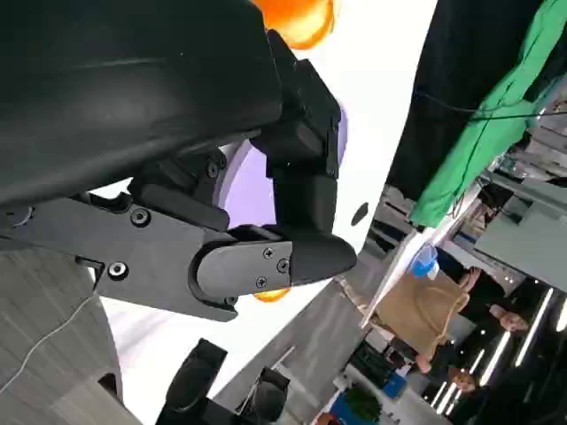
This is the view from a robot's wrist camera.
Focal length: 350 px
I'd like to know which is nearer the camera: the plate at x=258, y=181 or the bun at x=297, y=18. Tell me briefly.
Looks like the bun.
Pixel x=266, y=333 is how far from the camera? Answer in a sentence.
The depth is 663 millimetres.
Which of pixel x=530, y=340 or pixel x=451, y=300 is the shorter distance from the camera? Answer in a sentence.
Pixel x=451, y=300 is nearer.
